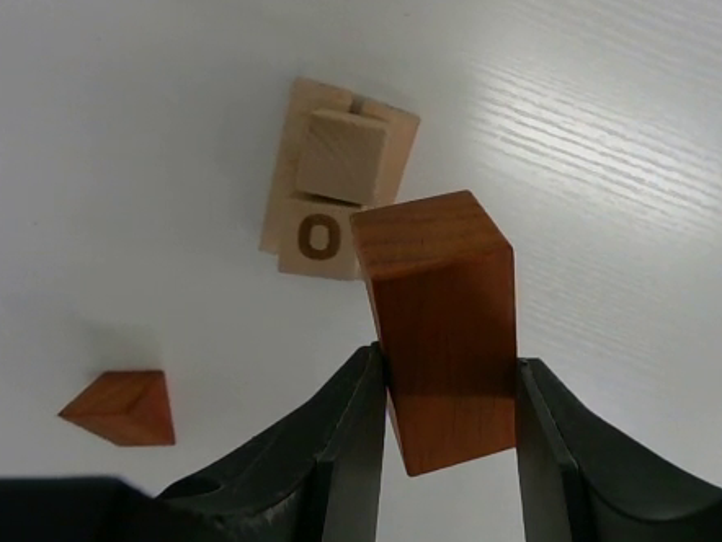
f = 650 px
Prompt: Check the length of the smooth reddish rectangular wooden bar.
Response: 6.4cm

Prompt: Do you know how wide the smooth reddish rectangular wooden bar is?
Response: 2.9cm

